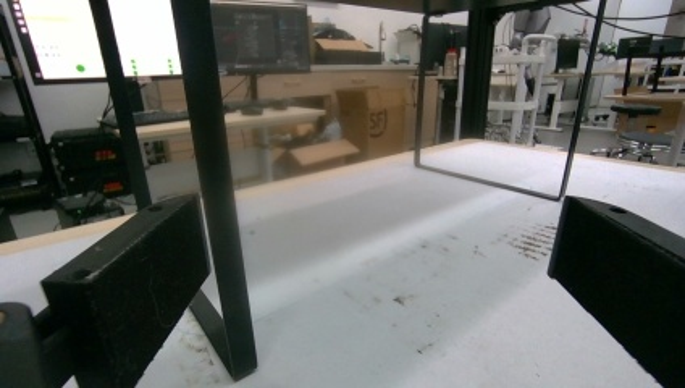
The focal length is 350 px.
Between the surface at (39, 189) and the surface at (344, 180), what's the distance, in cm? 213.8 cm.
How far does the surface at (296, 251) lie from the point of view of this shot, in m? 0.278 m.
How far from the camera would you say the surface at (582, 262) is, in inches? 3.2 in.
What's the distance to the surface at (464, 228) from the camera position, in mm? 311 mm.
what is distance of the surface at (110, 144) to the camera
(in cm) 218.1 cm.
